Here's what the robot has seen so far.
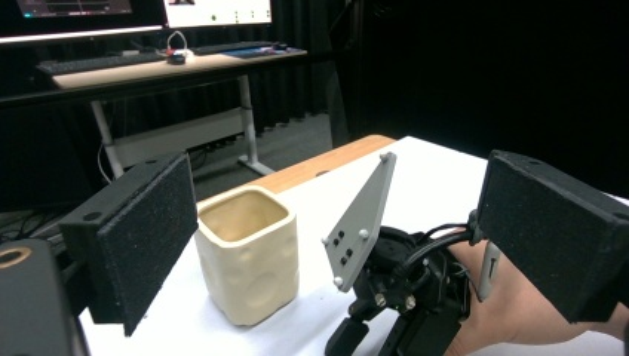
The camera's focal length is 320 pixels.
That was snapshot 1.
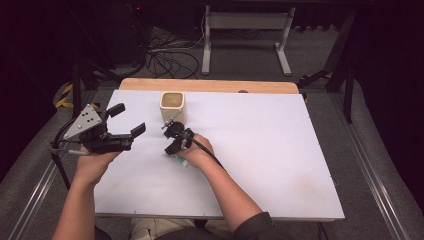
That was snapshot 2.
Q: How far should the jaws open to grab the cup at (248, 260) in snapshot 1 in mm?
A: 97 mm
